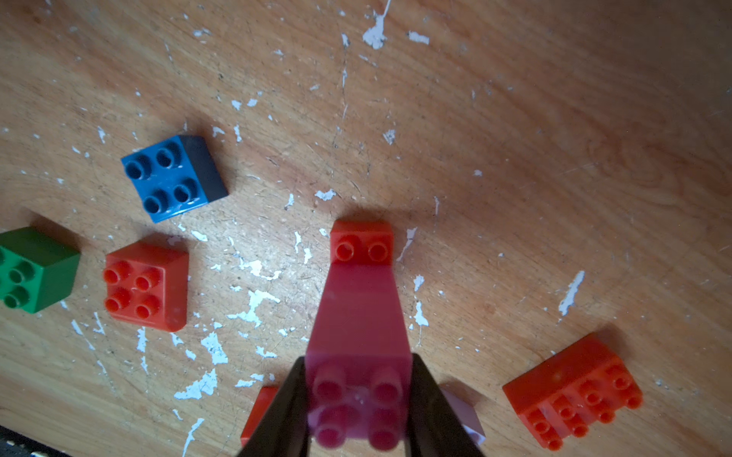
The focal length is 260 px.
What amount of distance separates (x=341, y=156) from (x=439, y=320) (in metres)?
0.110

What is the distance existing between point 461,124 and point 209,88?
130 millimetres

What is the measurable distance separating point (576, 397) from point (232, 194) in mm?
226

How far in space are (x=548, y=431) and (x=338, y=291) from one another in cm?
16.1

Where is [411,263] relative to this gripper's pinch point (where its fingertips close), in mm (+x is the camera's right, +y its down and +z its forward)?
(30, -29, 56)

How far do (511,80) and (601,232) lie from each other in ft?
0.313

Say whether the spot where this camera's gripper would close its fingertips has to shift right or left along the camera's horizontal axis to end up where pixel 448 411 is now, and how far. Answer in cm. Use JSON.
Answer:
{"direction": "right", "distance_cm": 2.0}

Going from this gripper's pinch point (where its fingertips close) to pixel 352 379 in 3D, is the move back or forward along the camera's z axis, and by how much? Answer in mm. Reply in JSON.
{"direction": "back", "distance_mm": 24}

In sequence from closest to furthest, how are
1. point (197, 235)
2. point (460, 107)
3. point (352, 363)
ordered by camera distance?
point (352, 363)
point (460, 107)
point (197, 235)

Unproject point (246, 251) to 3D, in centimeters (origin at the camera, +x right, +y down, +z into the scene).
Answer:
(-6.6, 1.6, 15.2)

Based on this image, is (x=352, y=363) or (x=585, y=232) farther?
(x=585, y=232)

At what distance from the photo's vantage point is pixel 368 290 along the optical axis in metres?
0.103

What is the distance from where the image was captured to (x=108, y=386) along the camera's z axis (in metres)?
0.179

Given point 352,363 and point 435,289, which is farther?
point 435,289

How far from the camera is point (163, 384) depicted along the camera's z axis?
177 millimetres

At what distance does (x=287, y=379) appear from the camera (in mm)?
71

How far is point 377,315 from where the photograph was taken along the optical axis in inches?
3.42

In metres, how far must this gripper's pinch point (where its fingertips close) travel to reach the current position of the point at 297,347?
0.086

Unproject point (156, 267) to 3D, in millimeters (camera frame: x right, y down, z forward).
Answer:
(-107, 22, 136)

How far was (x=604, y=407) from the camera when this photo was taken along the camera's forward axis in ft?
0.479

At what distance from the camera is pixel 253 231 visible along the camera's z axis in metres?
0.148

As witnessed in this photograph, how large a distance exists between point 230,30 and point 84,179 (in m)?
0.114

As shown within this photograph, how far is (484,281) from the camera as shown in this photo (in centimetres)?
15.2

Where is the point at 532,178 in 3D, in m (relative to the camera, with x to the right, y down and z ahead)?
(0.094, -0.022, 0.137)

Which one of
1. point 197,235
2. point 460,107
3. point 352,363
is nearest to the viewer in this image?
point 352,363

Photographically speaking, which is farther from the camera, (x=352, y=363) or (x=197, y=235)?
(x=197, y=235)

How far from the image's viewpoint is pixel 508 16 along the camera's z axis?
0.119 meters
